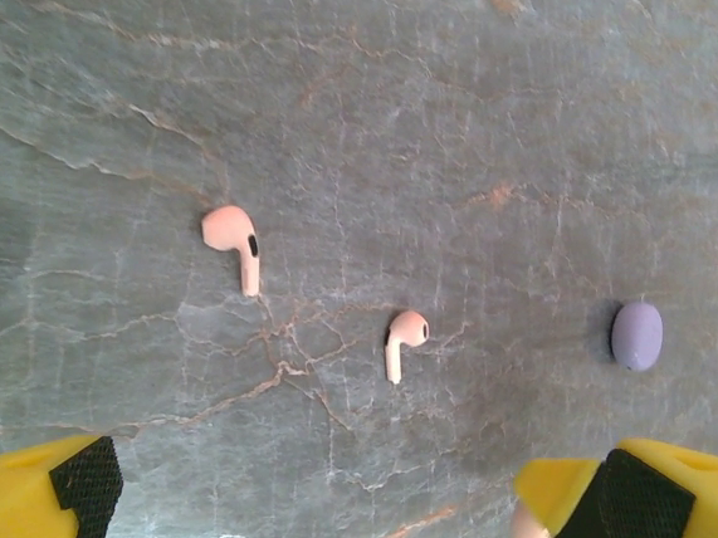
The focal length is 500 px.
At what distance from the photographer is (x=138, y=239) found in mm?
155

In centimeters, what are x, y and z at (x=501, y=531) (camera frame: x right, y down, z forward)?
(8.2, 15.2, 28.3)

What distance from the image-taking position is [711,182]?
1.532 ft

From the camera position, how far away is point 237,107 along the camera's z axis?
0.173 meters

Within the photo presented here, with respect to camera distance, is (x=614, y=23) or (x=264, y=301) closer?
(x=264, y=301)

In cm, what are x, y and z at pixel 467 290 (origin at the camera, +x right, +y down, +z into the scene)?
(5.5, 1.1, 25.4)

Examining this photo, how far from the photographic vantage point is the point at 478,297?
260 mm

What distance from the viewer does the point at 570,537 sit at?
0.182 meters

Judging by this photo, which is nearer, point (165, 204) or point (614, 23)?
point (165, 204)

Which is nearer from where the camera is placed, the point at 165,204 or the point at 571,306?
the point at 165,204

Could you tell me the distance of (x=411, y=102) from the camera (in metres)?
0.224

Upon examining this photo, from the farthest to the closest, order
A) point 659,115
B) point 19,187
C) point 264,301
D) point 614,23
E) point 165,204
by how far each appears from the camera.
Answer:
point 659,115 → point 614,23 → point 264,301 → point 165,204 → point 19,187

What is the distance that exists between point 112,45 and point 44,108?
0.028 metres

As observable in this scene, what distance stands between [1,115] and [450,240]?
0.601 ft

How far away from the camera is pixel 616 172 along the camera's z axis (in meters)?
0.349

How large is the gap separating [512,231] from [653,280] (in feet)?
0.641

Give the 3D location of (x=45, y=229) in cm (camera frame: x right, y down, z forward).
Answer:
(-8.9, -1.1, 13.9)

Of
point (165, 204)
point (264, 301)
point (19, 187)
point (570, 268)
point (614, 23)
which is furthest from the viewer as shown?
point (614, 23)

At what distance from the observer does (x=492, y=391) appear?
0.271 meters

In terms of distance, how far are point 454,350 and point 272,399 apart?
10.3 cm

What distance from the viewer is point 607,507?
0.092 m

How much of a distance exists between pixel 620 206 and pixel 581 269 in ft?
0.223

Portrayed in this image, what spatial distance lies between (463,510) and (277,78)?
231mm
